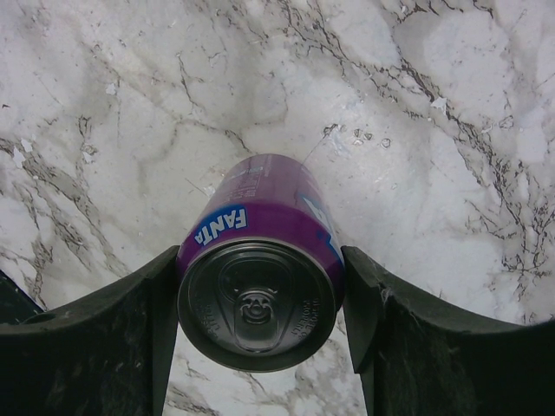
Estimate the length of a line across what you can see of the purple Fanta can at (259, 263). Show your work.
True span ≈ 5.6 cm
Edge pixels: (177, 263), (342, 263)
Apparent span = 342 − 177 = 165 px
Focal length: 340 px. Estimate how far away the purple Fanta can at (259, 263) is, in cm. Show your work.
Depth = focal length × true span / apparent span = 340 × 5.6 / 165 = 11.5 cm
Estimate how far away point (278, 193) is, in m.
0.128
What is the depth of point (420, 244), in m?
0.231
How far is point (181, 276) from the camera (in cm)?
11.4
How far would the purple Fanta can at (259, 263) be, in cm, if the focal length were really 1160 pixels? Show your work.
Depth = focal length × true span / apparent span = 1160 × 5.6 / 165 = 39.4 cm
